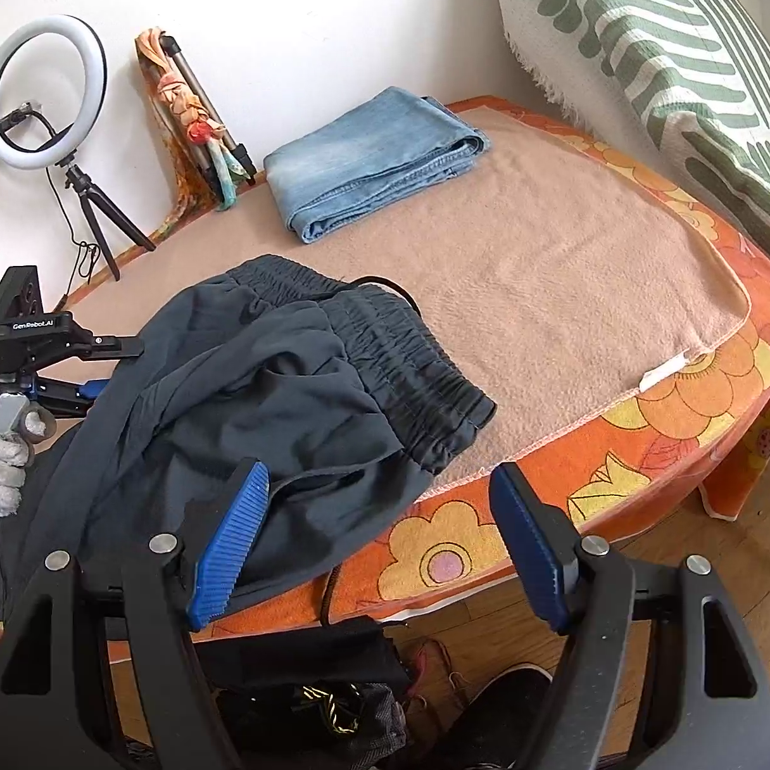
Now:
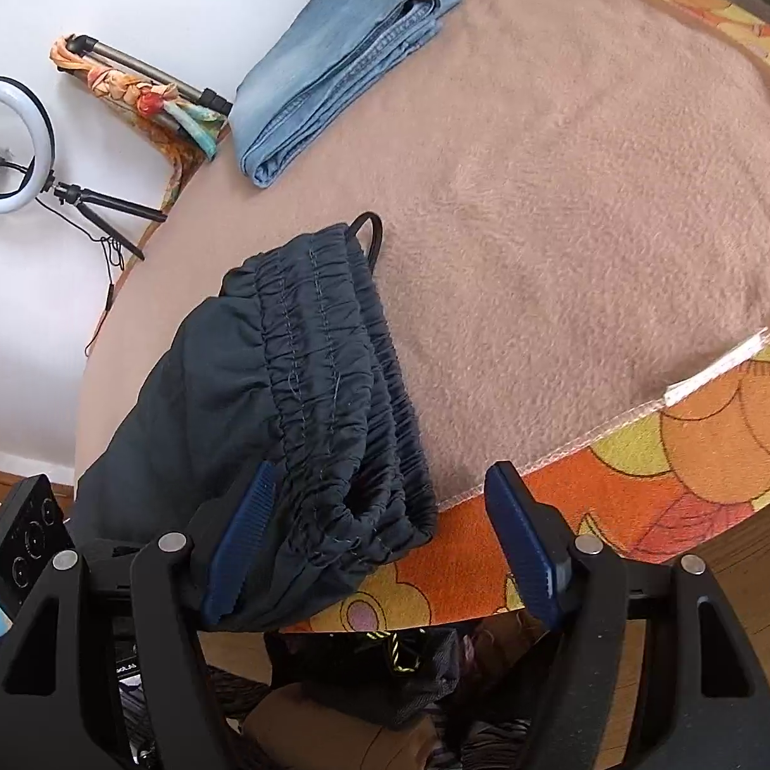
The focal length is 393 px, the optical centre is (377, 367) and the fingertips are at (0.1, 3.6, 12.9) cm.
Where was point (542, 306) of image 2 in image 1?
[563, 344]
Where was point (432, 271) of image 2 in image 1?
[486, 320]
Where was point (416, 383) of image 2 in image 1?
[481, 384]
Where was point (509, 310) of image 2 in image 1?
[543, 345]
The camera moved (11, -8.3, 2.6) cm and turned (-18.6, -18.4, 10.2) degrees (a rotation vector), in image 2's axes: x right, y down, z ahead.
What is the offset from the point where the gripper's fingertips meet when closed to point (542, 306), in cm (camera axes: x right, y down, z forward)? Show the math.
In image 1: (563, 344)
Lens distortion: too large to triangulate
Depth by eye: about 13.7 cm
Right of the camera: about 6.2 cm
Down from the camera: about -2.3 cm
Offset = (right, down, depth) - fingertips = (6.2, -2.3, 13.7) - (0.1, 3.6, 12.9) = (6.1, -5.9, 0.8) cm
Between the fingers? no
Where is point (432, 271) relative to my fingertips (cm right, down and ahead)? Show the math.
In image 1: (486, 320)
Lens distortion: small
Corrected for the turn = (486, 320) rotated by (18.6, 18.4, -10.2) degrees = (638, 120)
Parallax in x = 638 - 432 = 206 px
Pixels from centre = 638 - 377 = 261 px
Depth = (focal length * move right - pixels from centre * move ahead) / parallax = (393 * 11 - 261 * 2.6) / 206 = (4323 - 678.6) / 206 = 3644.4 / 206 = 17.7 cm
Right of the camera: about 2.5 cm
Down from the camera: about -4.5 cm
Offset = (right, down, depth) - fingertips = (2.5, -4.5, 17.7) - (0.1, 3.6, 12.9) = (2.4, -8.1, 4.8) cm
Between the fingers? no
